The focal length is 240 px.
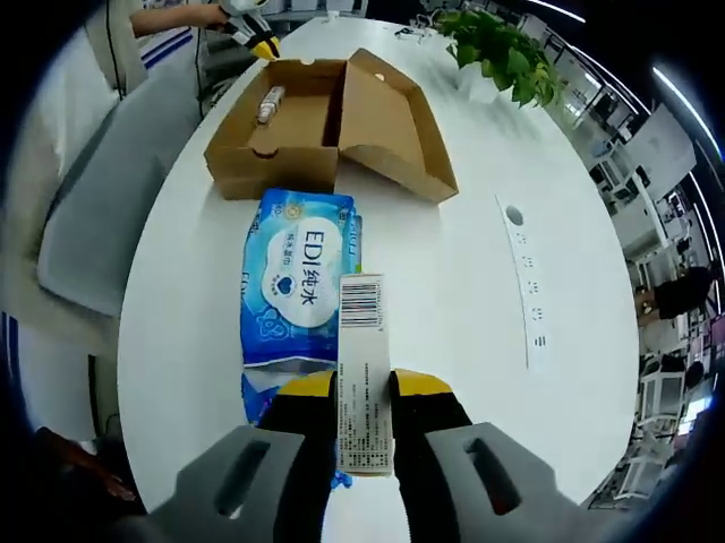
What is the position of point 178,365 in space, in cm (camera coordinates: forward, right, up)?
(19.3, -21.1, -11.3)

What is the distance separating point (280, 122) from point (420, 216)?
0.292m

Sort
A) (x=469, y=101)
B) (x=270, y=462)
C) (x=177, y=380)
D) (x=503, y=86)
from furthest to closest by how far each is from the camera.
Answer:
(x=469, y=101), (x=503, y=86), (x=177, y=380), (x=270, y=462)

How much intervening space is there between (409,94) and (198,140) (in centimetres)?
42.9

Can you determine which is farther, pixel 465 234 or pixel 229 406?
pixel 465 234

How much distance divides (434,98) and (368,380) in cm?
60.9

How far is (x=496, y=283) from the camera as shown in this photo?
290mm

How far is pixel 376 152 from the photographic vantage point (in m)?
0.209

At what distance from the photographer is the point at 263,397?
172 mm

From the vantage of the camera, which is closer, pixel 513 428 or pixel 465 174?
pixel 513 428

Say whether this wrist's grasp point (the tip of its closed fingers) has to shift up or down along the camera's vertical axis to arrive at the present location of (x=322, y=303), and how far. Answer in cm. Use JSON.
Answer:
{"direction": "up", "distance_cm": 2.2}

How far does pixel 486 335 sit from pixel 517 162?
40.4 cm

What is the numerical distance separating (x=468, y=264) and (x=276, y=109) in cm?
42.1

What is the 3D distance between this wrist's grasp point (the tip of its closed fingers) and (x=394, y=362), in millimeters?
119

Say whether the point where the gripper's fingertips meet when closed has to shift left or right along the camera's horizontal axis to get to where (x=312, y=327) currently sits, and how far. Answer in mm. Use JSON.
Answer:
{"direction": "left", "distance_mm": 57}

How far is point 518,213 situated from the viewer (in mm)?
350

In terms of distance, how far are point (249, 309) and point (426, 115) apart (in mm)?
404

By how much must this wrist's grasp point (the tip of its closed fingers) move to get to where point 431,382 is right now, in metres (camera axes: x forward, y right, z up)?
(-0.038, 0.017, 0.006)

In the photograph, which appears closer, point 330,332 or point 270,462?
point 270,462

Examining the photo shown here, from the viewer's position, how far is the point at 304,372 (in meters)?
0.183

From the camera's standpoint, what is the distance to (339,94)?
0.349 metres

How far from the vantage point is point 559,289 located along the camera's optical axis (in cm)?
30.7

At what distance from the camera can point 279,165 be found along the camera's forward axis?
230 mm

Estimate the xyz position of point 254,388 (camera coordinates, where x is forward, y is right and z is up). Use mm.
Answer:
(178, -98, -109)

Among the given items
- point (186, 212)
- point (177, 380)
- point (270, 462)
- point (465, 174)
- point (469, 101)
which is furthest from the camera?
point (469, 101)

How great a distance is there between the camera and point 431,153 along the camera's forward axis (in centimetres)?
32.8

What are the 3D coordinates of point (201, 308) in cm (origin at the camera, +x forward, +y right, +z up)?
(22.3, -18.5, -4.7)
